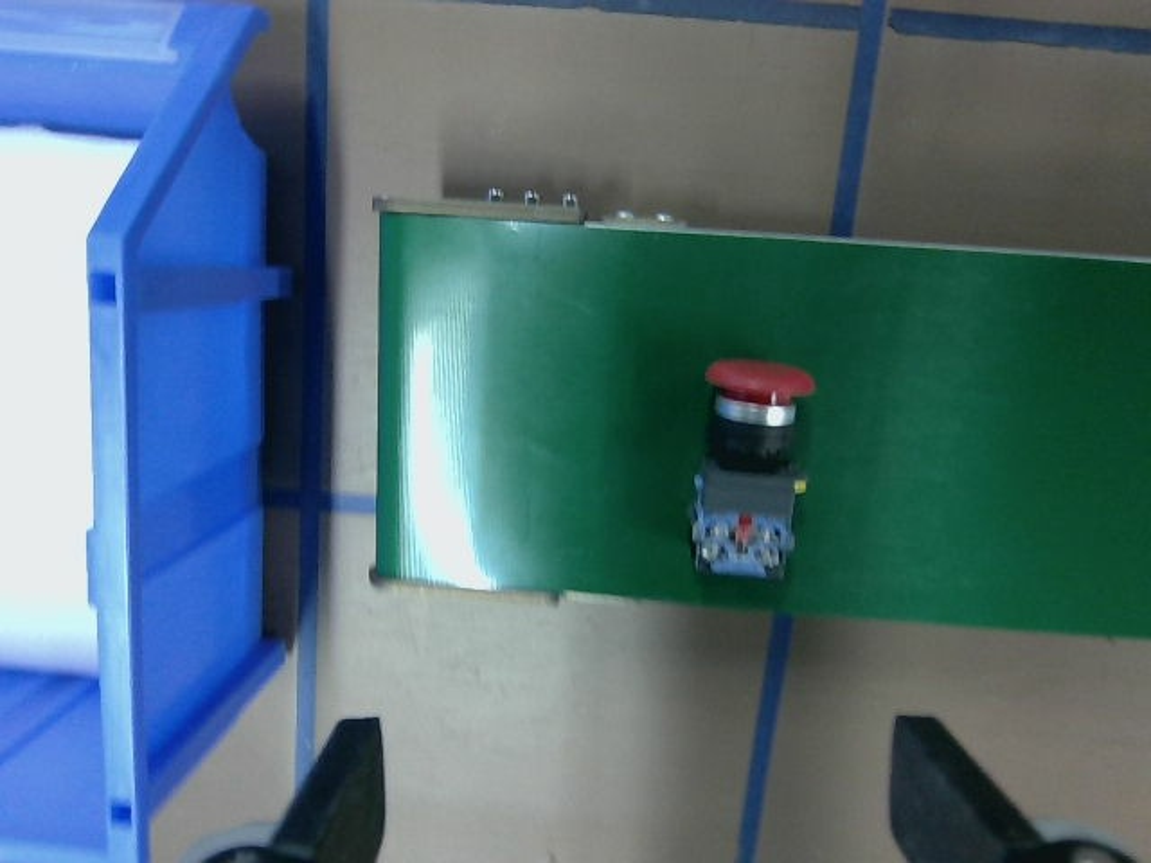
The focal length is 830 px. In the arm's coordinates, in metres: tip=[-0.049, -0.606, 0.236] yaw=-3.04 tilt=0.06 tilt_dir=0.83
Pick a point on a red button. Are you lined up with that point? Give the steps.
Red button: pixel (758, 382)
Where the gripper would land: (634, 509)
Error right in the image ≈ 0.046 m
Error up in the image ≈ 0.053 m
Image right, in the arm's axes = (cos(yaw), sin(yaw)) = (cos(-3.04), sin(-3.04)) = (-0.995, -0.101)
Image up, in the arm's axes = (-sin(yaw), cos(yaw)) = (0.101, -0.995)
Move = error right * image right + error up * image up = 0.046 * (-0.995, -0.101) + 0.053 * (0.101, -0.995) = (-0.040, -0.057) m
New position = tip + move = (-0.049, -0.606) + (-0.040, -0.057) = (-0.089, -0.663) m
Distance to move = sqrt((-0.040)^2 + (-0.057)^2) = 0.070 m
Lined up (within 0.02 m)? 0.070 >= 0.02, so no
